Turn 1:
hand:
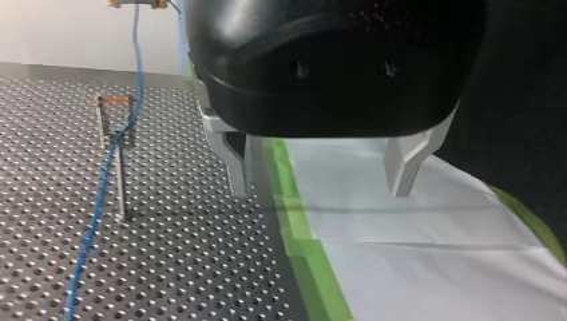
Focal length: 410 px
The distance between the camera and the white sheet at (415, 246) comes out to 573 mm.
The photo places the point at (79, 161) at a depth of 567 mm.
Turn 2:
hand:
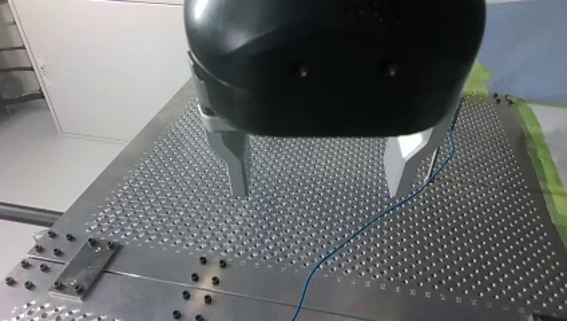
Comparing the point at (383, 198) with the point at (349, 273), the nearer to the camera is the point at (349, 273).
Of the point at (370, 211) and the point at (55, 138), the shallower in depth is the point at (370, 211).
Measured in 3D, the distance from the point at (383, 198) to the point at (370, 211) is 43 mm.
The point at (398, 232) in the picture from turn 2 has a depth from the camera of 643 mm.
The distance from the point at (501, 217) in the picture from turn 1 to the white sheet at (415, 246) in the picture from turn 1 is 201 mm.
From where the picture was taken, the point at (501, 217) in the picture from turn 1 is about 671 mm away.
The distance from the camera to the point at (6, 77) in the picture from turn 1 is 691 mm.
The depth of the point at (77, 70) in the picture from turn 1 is 762 mm.
